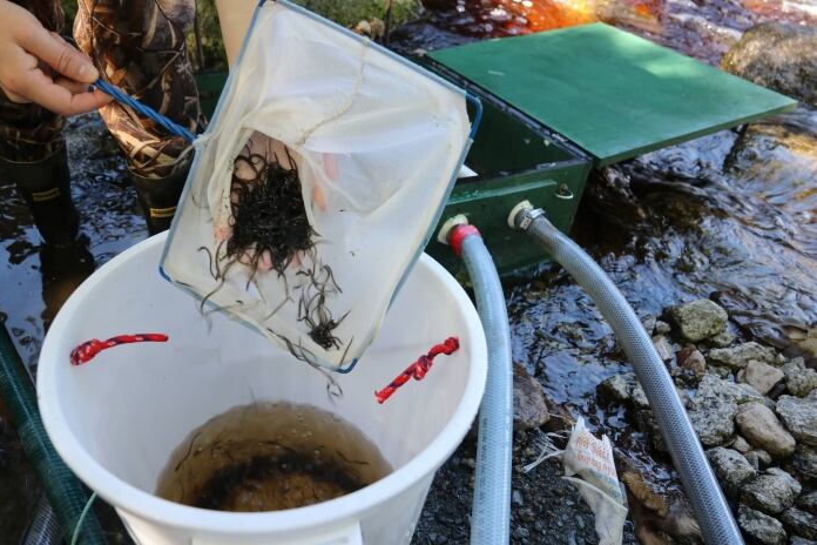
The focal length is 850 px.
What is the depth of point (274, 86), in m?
0.80
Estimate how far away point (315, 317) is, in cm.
89.6
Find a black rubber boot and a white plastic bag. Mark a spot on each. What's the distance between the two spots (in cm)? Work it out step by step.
Black rubber boot: at (47, 196), depth ≈ 127.9 cm
White plastic bag: at (596, 483), depth ≈ 105.9 cm
Offset in the image plane ≈ 85.1 cm
Depth offset = 127.9 − 105.9 = 22.0 cm
Straight-line distance = √(offset in the image plane² + depth offset²) = √(85.1² + 22.0²) = 87.9 cm
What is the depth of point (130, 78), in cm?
103.7
